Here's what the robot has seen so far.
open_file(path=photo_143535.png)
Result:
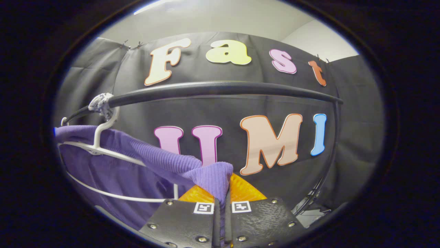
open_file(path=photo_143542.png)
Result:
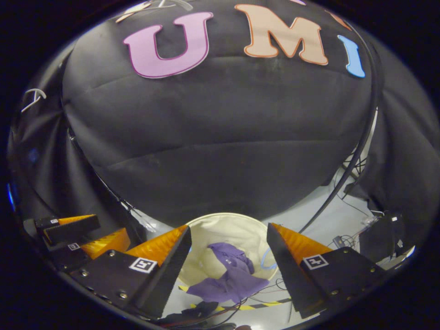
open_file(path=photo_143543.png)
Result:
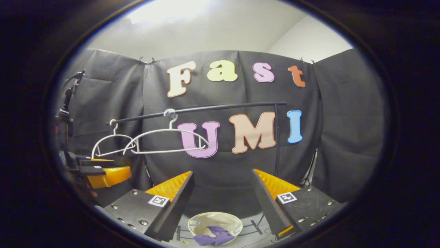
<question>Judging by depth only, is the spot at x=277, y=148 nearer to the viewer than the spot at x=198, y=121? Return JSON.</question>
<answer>{"result": true}</answer>
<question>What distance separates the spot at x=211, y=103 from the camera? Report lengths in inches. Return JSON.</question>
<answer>{"result_in": 30.5}</answer>
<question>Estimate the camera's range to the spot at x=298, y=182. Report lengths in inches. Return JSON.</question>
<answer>{"result_in": 30.8}</answer>
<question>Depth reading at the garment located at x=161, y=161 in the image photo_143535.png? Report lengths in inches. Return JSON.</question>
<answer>{"result_in": 4.9}</answer>
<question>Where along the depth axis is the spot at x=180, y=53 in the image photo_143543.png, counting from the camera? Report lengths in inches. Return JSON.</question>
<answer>{"result_in": 31.9}</answer>
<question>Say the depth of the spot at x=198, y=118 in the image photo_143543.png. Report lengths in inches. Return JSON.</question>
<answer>{"result_in": 30.6}</answer>
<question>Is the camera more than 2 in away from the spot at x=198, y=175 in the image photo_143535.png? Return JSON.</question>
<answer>{"result": true}</answer>
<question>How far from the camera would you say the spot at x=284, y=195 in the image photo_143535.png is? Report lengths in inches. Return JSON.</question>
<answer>{"result_in": 19.0}</answer>
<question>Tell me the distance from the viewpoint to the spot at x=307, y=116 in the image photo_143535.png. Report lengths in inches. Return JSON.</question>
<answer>{"result_in": 18.8}</answer>
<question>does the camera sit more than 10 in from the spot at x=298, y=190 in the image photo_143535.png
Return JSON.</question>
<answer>{"result": true}</answer>
